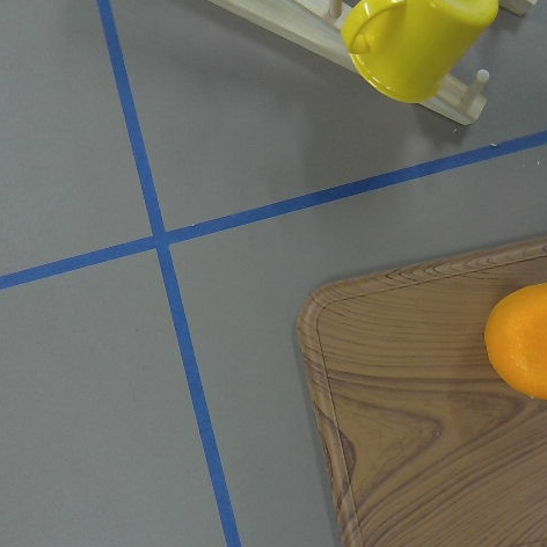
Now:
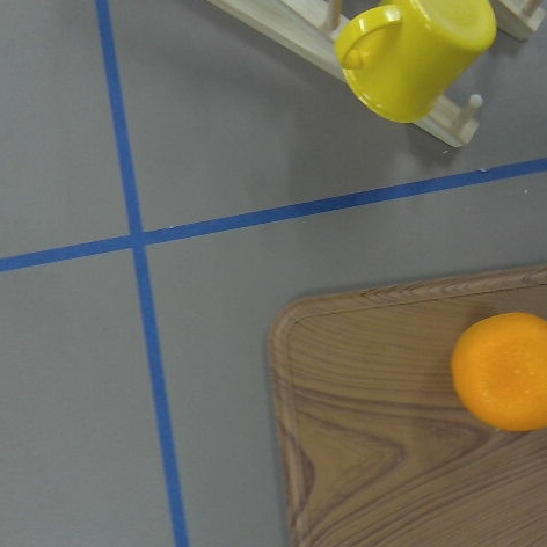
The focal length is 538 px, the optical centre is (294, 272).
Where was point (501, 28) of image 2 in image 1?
[501, 4]
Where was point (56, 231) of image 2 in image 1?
[80, 237]
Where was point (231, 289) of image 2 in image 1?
[257, 280]
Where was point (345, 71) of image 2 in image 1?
[353, 56]
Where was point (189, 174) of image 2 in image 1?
[206, 171]
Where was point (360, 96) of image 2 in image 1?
[369, 79]
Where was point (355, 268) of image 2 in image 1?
[377, 250]
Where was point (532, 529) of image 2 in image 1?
out of view
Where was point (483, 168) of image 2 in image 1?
[495, 143]
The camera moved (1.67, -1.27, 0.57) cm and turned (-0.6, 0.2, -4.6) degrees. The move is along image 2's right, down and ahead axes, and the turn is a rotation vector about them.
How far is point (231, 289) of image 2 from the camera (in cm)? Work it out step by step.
Match in image 1: (257, 280)
Lens distortion: small
Corrected for the turn = (257, 280) rotated by (0.6, -0.2, 4.6) degrees = (255, 271)
Disparity in x = 255 - 231 = 24 px
Pixels from centre = 255 - 294 = -39 px
Depth = (focal length * move right - pixels from centre * move ahead) / disparity = (538 * 1.67 - (-39) * 0.57) / 24 = (898.46 - (-22.23)) / 24 = 920.69 / 24 = 38.4 cm
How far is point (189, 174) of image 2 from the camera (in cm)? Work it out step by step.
Match in image 1: (206, 171)
Lens distortion: small
Corrected for the turn = (206, 171) rotated by (0.6, -0.2, 4.6) degrees = (213, 158)
Disparity in x = 213 - 189 = 24 px
Pixels from centre = 213 - 294 = -81 px
Depth = (focal length * move right - pixels from centre * move ahead) / disparity = (538 * 1.67 - (-81) * 0.57) / 24 = (898.46 - (-46.17)) / 24 = 944.63 / 24 = 39.4 cm
